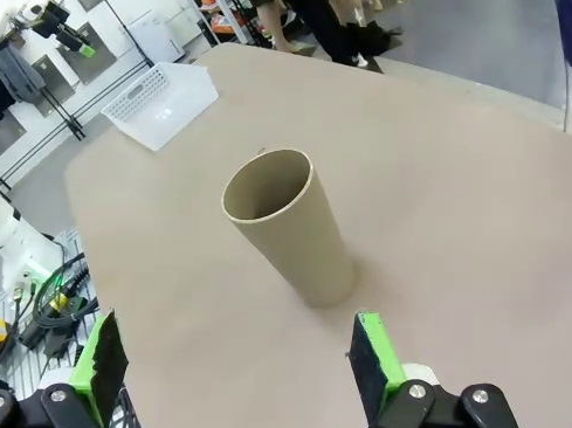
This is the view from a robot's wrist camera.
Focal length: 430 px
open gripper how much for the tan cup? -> 7.0 cm.
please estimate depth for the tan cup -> 33.1 cm.
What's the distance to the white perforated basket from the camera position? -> 90.8 cm.
